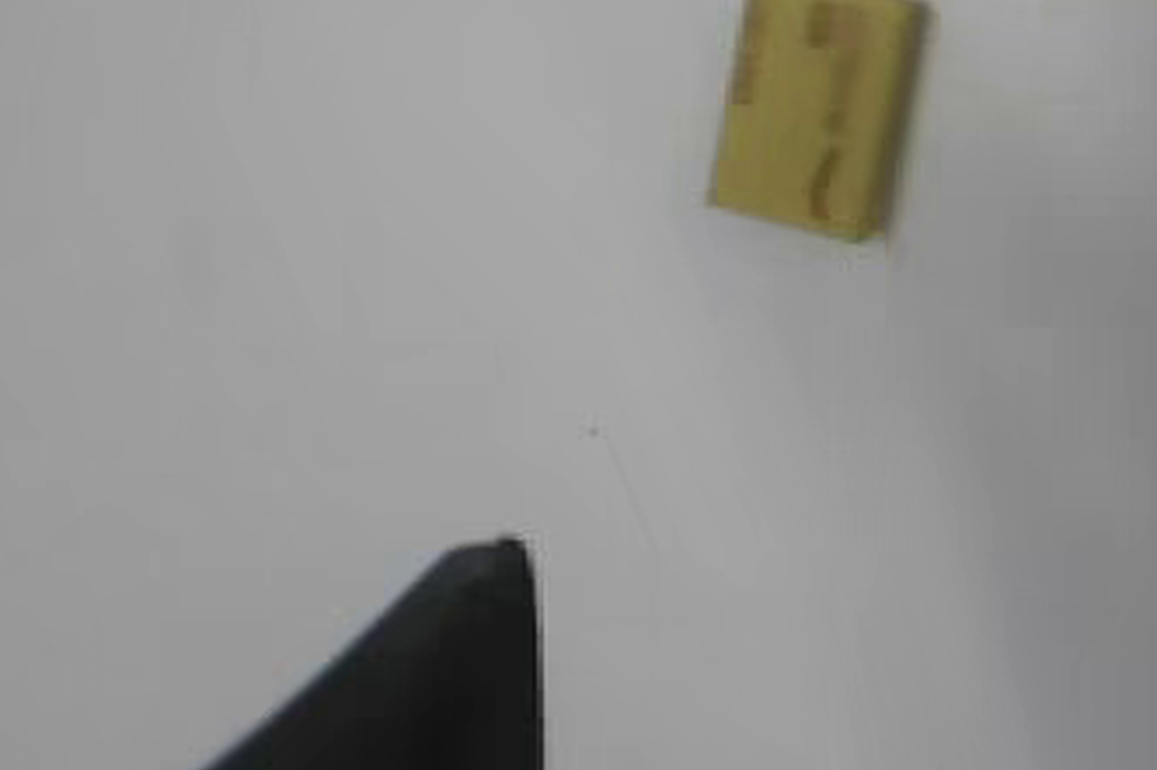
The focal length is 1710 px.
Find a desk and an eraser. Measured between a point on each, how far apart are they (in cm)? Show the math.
Desk: pixel (866, 625), depth ≈ 23.0 cm
Eraser: pixel (820, 102), depth ≈ 21.3 cm
Offset across the image ≈ 6.9 cm
Depth offset = 23.0 - 21.3 = 1.7 cm
Distance = sqrt(offset across the image^2 + depth offset^2) = sqrt(6.9^2 + 1.7^2) = 7.1 cm
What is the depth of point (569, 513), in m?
0.237
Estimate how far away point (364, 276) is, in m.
0.240
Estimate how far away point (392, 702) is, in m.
0.094
